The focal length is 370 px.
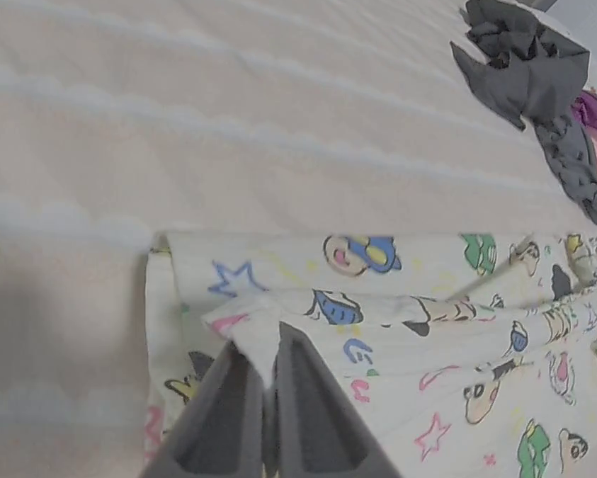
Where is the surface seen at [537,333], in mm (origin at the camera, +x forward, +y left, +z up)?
(228, -157, -70)

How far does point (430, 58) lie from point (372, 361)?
1.383ft

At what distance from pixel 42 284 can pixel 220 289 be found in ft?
0.245

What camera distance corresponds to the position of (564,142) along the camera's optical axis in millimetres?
471

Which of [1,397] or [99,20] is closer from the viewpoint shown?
[1,397]

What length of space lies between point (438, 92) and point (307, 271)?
1.063ft

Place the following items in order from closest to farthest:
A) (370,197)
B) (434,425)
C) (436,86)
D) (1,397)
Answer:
(1,397) → (434,425) → (370,197) → (436,86)

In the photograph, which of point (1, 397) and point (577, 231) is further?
point (577, 231)

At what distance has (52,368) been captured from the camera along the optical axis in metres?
0.125

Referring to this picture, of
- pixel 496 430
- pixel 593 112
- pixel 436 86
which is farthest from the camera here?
pixel 593 112

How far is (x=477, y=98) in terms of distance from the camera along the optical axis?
45.0 cm

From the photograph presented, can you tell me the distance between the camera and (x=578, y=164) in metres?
0.462

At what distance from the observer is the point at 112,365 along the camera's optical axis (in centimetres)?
13.8

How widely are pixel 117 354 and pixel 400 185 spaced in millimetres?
216

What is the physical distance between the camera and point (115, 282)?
0.492 feet

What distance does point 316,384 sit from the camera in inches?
3.02

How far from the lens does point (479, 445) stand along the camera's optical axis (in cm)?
18.3

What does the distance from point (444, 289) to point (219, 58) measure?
223 mm

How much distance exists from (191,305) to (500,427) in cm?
18.4

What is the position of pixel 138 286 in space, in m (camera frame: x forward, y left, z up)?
(0.155, 0.069, -0.023)

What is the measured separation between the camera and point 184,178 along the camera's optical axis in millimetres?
185

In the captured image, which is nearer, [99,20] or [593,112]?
[99,20]

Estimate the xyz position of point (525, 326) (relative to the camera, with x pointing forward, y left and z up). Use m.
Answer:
(0.222, -0.144, -0.062)
